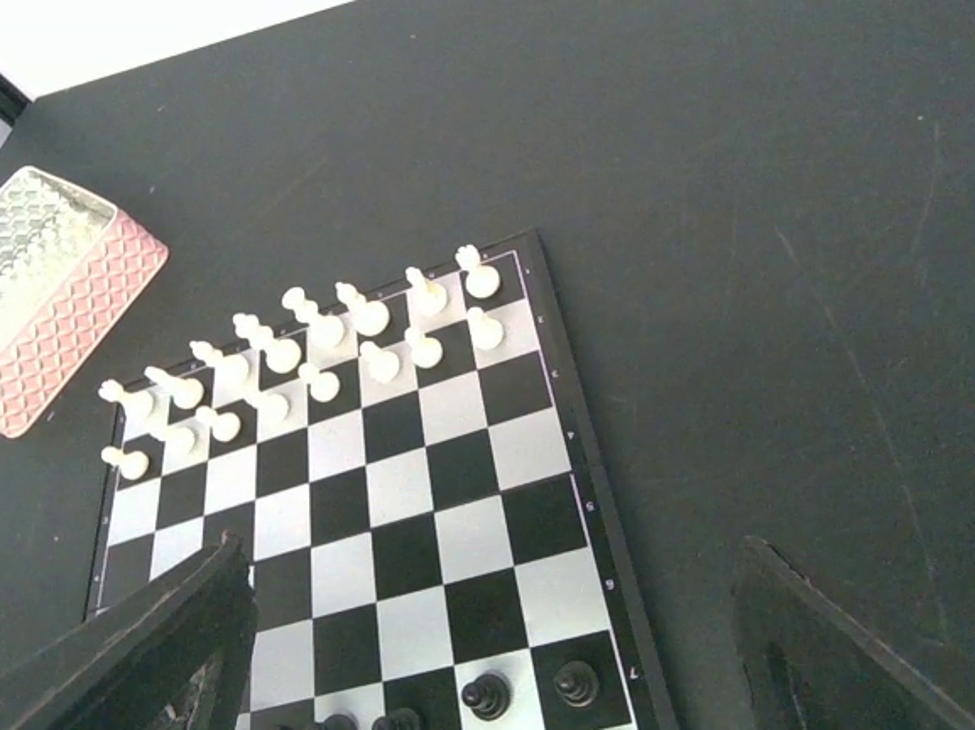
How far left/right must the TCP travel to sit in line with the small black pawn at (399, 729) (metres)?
0.03 to the left
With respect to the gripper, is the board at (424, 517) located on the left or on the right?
left
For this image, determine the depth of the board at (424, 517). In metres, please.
0.29
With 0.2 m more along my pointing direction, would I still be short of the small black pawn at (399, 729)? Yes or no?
No.
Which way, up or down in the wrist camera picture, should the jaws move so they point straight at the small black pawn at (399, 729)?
down
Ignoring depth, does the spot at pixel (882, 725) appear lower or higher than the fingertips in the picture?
Lower.
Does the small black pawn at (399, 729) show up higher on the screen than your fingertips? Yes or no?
No.
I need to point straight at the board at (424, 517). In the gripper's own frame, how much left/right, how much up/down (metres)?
0.03 to the left and 0.12 down
